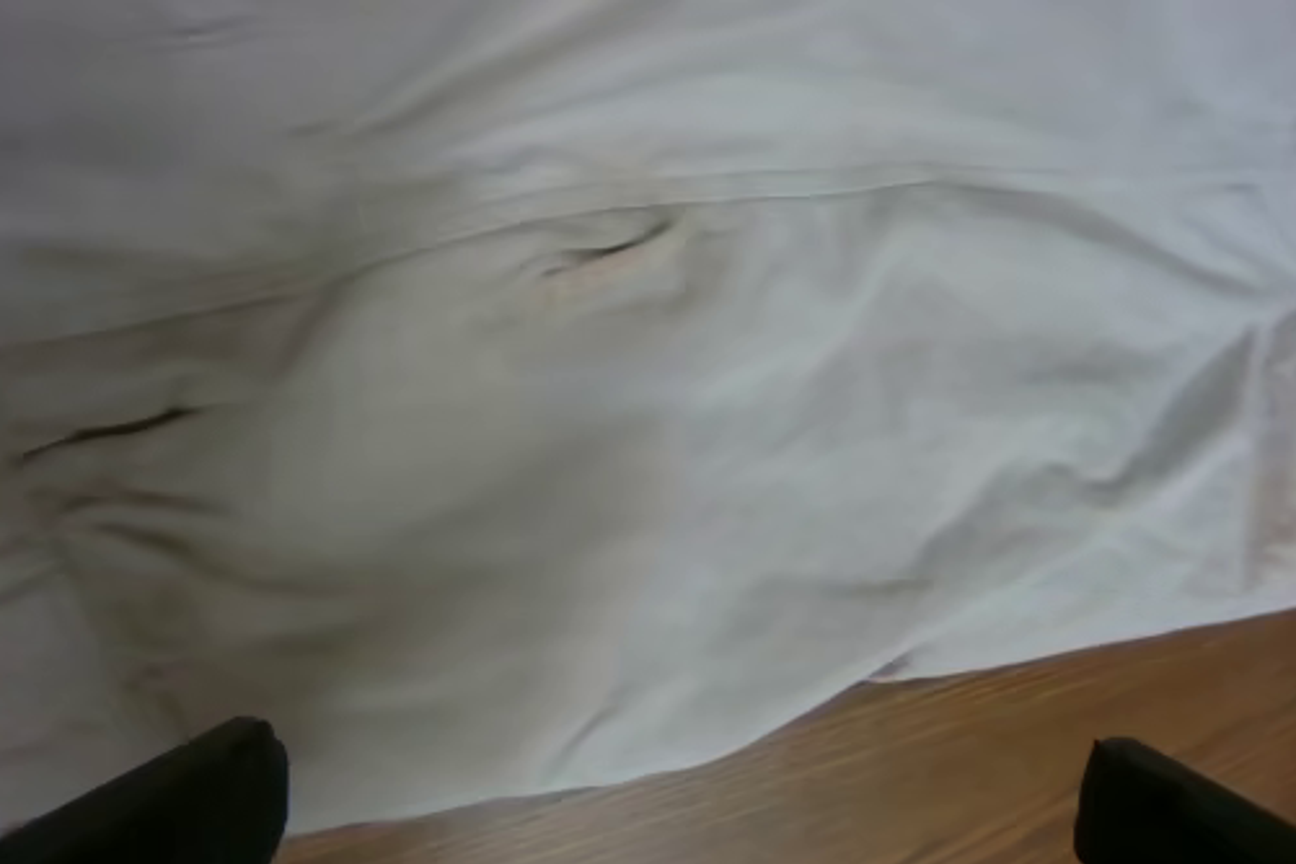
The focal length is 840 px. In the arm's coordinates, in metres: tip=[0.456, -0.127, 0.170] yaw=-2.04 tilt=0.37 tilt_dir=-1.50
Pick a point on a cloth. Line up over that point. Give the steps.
Cloth: at (534, 378)
Going straight down, the gripper lands at: (506, 431)
Offset right in the picture ≈ 0.009 m
Offset up in the picture ≈ 0.016 m
Picture right, in the arm's axes = (cos(yaw), sin(yaw)) = (cos(-2.04), sin(-2.04)) = (-0.452, -0.892)
Picture up, in the arm's axes = (-sin(yaw), cos(yaw)) = (0.892, -0.452)
Move = offset right × picture right + offset up × picture up = 0.009 × (-0.452, -0.892) + 0.016 × (0.892, -0.452) = (0.010, -0.015) m
Goal = tip + move = (0.456, -0.127) + (0.010, -0.015) = (0.466, -0.142) m
Distance to move = √(0.010² + (-0.015)²) = 0.018 m
Lined up before the move (within 0.02 m)? 0.018 < 0.02, so yes
